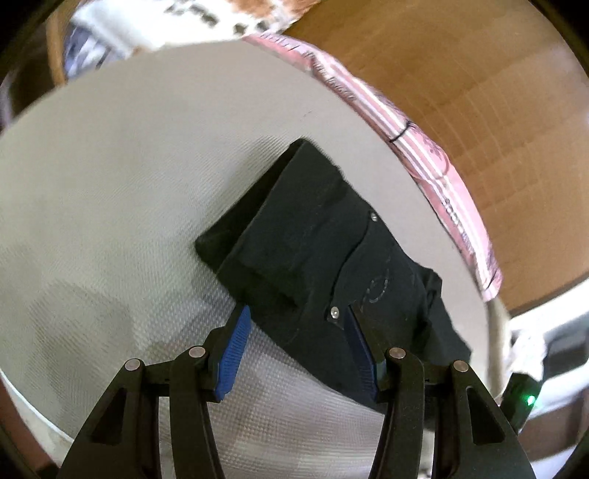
Q: Quick check: how far is the point at (x=322, y=178) from the point at (x=328, y=64)? Use cm. A rough figure will do.
A: ~40 cm
Q: Quick check: how far is the point at (x=261, y=133) from the point at (x=291, y=378)? Use cm. A rough figure will do.
A: ~24 cm
Q: Quick check: how far is the point at (x=380, y=233) from the point at (x=190, y=199)? Use cm. A rough figure will do.
A: ~18 cm
Q: For this image, is the camera closer to the point at (x=380, y=233) or not, when compared with the point at (x=190, y=199)? Yes or no?
A: No
Q: Depth of the point at (x=328, y=64) from the viewer? Use cm. A rough figure will do.
A: ~37 cm
Q: From the camera, how far is the point at (x=291, y=378)? Use cm. A rough figure will do.
A: ~15 cm
Q: I'd like the distance from the camera to the point at (x=168, y=98). Use cm. A rough figure will do.
A: ~17 cm
